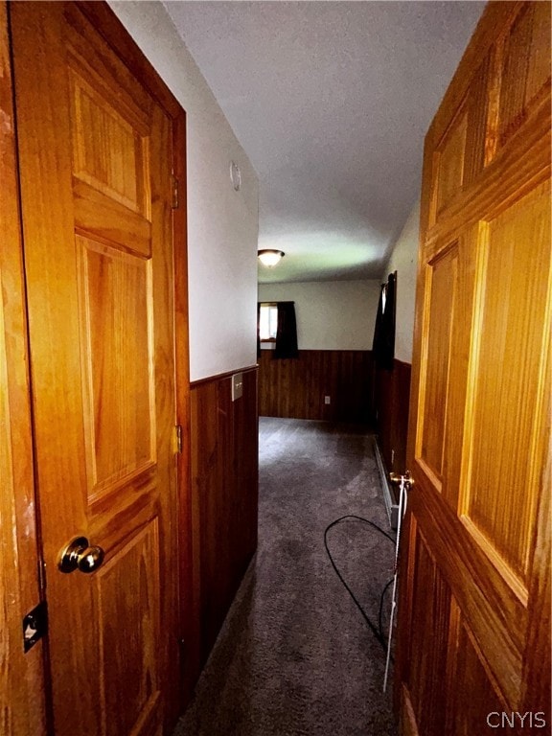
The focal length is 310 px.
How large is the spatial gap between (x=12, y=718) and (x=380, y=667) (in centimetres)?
143

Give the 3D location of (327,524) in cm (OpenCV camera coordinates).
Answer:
(40, 123, 242)

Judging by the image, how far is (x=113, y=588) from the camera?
80 centimetres

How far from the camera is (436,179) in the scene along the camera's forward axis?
39.2 inches

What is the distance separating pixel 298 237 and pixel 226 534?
2684 millimetres

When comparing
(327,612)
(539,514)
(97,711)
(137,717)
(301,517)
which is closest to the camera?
(539,514)

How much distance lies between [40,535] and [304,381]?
5.14 metres

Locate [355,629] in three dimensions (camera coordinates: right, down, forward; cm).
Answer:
(39, 130, 153)

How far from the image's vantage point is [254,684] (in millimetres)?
1263

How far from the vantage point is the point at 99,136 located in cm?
71

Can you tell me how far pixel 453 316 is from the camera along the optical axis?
801 millimetres

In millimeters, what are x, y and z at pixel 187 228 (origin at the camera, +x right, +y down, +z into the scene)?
(-316, -497, 1096)

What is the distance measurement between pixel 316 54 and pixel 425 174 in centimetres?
57

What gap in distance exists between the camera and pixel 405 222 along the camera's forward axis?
269 centimetres

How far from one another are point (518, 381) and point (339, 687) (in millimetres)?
1485

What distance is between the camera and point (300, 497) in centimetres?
285

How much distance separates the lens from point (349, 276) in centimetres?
497

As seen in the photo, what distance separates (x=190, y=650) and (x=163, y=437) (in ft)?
2.96

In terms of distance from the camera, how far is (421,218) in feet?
3.62

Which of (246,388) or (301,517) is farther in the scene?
(301,517)

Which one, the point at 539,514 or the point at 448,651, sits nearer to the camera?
the point at 539,514

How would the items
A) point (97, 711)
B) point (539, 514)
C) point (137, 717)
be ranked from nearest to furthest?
point (539, 514)
point (97, 711)
point (137, 717)
